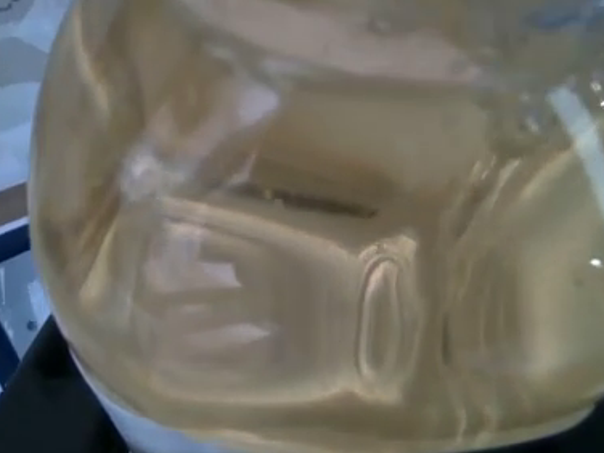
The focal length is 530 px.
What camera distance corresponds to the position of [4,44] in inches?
11.94

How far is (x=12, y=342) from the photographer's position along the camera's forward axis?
20.3 centimetres

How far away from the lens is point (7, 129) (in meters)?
0.243

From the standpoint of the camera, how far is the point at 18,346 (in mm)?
204

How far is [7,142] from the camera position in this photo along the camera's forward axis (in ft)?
0.756

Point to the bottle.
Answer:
[367, 230]
